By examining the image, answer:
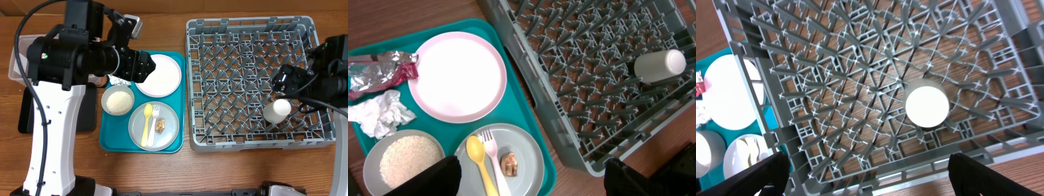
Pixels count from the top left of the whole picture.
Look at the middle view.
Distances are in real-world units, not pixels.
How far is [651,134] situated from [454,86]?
0.423 m

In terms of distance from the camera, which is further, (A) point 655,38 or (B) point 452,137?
(A) point 655,38

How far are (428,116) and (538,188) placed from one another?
264 millimetres

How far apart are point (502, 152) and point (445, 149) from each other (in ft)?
0.368

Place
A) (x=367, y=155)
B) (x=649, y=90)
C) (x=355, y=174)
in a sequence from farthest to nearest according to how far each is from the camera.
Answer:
1. (x=649, y=90)
2. (x=355, y=174)
3. (x=367, y=155)

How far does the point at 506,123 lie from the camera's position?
429mm

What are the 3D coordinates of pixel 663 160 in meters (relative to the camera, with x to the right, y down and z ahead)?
(0.386, 0.171, 0.537)

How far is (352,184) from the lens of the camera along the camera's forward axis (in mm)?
365

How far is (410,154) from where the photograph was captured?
38.2cm

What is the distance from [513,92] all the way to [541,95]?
0.079 metres

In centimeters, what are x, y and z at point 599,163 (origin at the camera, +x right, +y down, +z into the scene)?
(15.7, 13.3, 40.8)

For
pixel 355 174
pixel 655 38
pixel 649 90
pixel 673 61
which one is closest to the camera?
pixel 355 174

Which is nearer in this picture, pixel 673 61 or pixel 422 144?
pixel 422 144

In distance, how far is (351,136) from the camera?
14.86 inches

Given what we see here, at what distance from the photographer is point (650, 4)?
0.575 metres

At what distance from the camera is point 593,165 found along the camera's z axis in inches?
16.16

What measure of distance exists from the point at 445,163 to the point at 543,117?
364 mm

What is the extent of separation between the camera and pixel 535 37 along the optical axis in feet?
1.557

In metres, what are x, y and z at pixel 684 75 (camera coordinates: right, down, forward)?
(0.480, -0.065, 0.572)

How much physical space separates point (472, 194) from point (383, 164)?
16.5 centimetres

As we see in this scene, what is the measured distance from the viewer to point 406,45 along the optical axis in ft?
1.364

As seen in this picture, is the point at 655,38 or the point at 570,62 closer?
the point at 570,62

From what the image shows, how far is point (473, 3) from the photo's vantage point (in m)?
0.466
